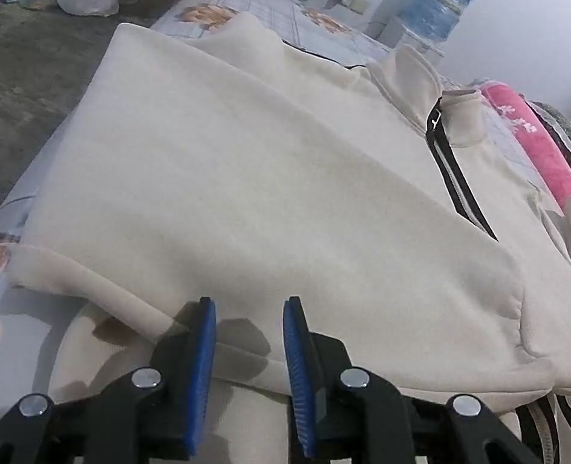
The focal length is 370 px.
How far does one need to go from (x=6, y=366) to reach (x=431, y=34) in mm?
1996

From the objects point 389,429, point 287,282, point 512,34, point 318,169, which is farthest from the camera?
point 512,34

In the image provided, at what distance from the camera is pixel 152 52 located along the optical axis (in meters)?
0.20

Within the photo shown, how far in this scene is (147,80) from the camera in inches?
7.18

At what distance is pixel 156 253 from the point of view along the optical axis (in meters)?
0.12

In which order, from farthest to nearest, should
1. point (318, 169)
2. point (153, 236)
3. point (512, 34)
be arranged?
point (512, 34), point (318, 169), point (153, 236)

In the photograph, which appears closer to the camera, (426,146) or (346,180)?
(346,180)

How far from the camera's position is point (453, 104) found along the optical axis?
0.37 metres

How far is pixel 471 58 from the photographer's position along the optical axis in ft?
6.03

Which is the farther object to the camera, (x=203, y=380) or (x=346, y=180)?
(x=346, y=180)

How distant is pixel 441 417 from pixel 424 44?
1.92 meters

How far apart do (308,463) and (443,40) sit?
2.00 m

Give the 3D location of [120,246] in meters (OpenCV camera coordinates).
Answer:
(-0.057, 0.005, 0.119)

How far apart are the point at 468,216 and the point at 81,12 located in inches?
56.33

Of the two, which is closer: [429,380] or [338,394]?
[338,394]

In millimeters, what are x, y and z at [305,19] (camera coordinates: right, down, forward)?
(33, -291, 452)

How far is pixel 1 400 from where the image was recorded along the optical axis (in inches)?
3.25

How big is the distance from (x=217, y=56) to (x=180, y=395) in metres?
0.22

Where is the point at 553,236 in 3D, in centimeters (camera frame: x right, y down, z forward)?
(32.5, 0.9, 36.3)

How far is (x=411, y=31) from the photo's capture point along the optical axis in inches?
61.82

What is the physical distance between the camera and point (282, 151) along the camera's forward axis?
0.628ft

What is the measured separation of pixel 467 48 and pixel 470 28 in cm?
12.4

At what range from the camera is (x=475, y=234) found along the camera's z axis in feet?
0.76
